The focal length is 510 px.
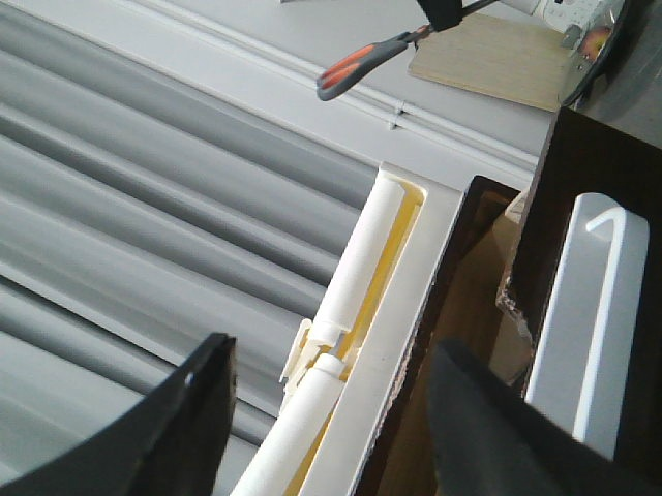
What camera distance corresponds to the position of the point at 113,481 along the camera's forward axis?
0.202 feet

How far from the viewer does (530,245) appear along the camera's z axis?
26.0cm

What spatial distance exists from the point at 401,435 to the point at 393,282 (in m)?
0.10

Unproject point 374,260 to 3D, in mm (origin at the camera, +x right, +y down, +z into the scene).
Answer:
(32, 24, 371)

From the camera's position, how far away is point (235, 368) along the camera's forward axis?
0.11 meters

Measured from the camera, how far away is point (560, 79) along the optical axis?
1189 millimetres

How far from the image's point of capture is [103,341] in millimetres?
831

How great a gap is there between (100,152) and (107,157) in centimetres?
1.9

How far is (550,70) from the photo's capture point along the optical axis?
1202 millimetres

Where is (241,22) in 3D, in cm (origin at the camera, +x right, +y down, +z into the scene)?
(-21.6, -49.3, 123.2)

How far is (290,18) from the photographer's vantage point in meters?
1.25

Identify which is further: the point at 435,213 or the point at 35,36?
the point at 35,36

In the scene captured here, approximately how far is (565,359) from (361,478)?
13.9cm

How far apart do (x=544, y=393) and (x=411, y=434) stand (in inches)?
4.85

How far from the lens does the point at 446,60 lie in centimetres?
122.1

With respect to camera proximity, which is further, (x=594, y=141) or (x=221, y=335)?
(x=594, y=141)

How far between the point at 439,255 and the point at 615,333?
17.4cm

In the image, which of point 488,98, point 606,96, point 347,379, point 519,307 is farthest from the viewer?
point 488,98

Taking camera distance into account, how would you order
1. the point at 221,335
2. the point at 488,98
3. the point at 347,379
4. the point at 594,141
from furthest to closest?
the point at 488,98, the point at 347,379, the point at 594,141, the point at 221,335

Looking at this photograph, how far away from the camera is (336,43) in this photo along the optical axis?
1.23 m

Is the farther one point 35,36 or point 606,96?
point 35,36

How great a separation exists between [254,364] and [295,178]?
0.43 m

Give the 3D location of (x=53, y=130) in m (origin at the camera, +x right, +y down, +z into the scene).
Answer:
(-0.578, -0.201, 1.069)
